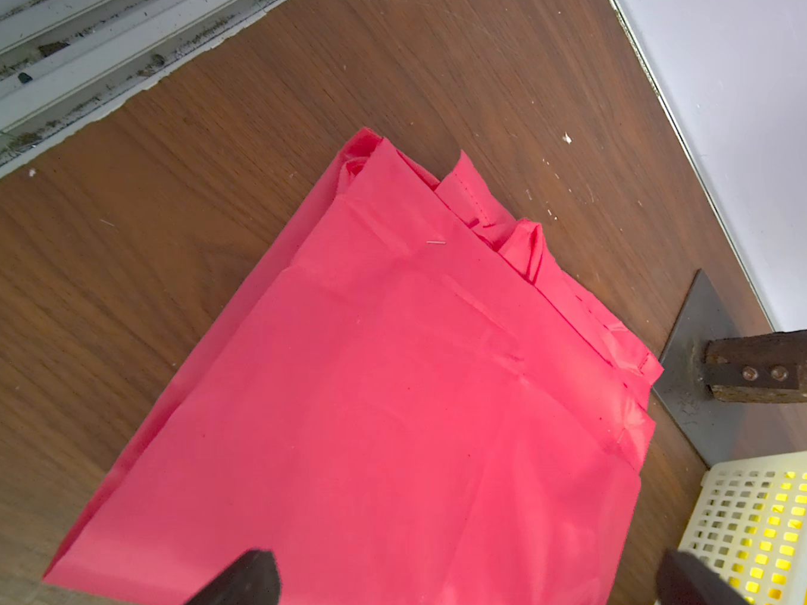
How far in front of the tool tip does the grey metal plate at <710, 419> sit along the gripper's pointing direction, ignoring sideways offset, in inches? Around 9.9 inches
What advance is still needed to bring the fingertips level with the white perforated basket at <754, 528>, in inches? Around 5.5 inches
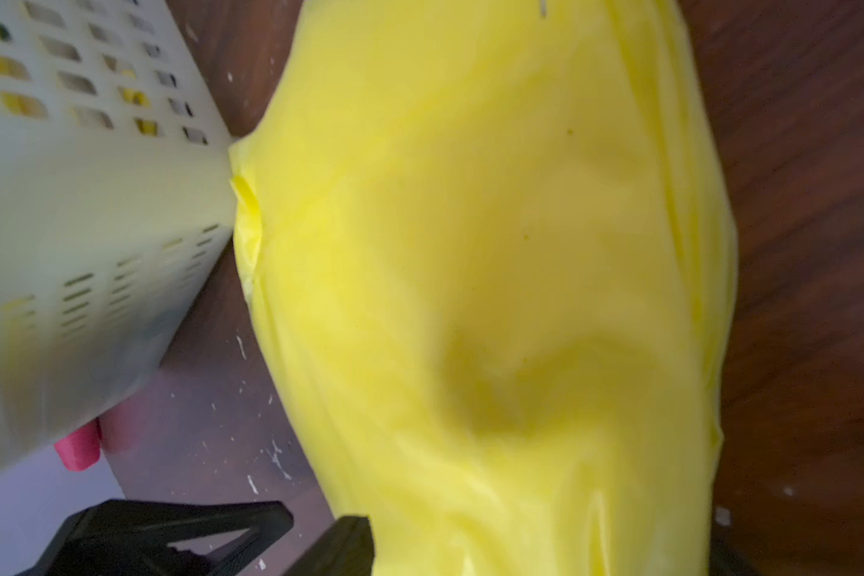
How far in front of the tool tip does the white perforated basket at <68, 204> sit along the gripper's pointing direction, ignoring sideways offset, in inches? Around 2.1 inches
